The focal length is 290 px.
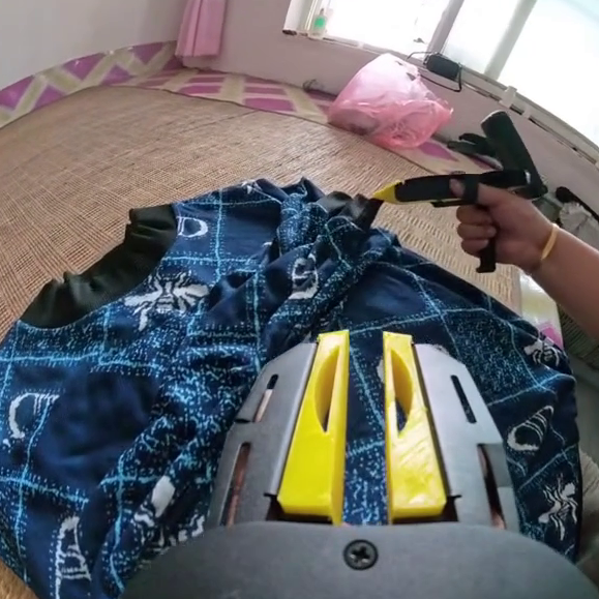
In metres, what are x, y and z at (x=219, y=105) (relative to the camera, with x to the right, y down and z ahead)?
(-0.398, -0.863, 1.165)

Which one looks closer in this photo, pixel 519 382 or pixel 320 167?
pixel 519 382

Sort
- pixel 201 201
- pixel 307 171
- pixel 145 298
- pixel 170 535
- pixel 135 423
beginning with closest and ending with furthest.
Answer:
pixel 170 535 < pixel 135 423 < pixel 145 298 < pixel 201 201 < pixel 307 171

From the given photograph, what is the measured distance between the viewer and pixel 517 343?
0.40 metres

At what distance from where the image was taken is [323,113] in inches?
49.24

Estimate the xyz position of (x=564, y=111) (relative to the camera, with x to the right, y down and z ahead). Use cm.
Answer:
(155.4, -130.4, 112.0)

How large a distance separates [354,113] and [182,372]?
3.831ft

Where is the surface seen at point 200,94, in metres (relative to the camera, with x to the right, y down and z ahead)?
(-0.566, -1.047, 1.307)

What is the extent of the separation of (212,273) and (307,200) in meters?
0.25

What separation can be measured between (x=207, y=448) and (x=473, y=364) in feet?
1.18

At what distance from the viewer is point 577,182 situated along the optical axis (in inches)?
46.41

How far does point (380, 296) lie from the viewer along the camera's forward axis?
1.403 ft

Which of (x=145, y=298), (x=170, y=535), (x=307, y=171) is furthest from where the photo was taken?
(x=307, y=171)

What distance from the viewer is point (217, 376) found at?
12.12 inches

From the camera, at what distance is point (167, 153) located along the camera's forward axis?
742 mm

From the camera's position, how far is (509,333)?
40.5 centimetres

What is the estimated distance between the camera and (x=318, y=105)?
4.519ft

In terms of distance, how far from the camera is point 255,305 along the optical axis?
0.37m

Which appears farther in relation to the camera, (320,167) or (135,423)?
(320,167)

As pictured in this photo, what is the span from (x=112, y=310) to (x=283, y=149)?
683 millimetres

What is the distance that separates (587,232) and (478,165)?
82.8cm

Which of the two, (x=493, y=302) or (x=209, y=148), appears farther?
(x=209, y=148)

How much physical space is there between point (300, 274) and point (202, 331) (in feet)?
0.48
